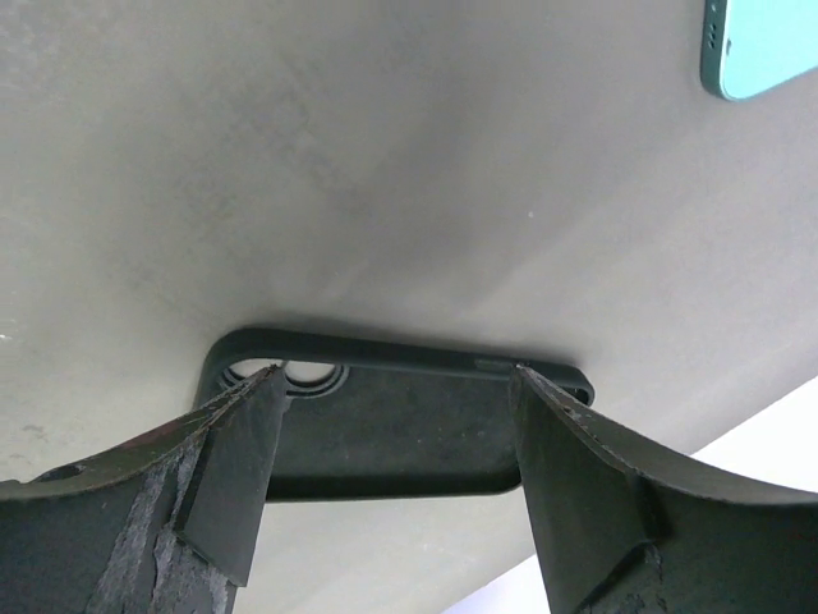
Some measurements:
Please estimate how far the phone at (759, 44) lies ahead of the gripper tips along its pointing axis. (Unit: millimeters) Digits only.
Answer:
61
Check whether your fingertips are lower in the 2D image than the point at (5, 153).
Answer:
yes
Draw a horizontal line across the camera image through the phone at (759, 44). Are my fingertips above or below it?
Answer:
below
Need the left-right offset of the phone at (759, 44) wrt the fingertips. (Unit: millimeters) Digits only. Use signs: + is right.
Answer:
99
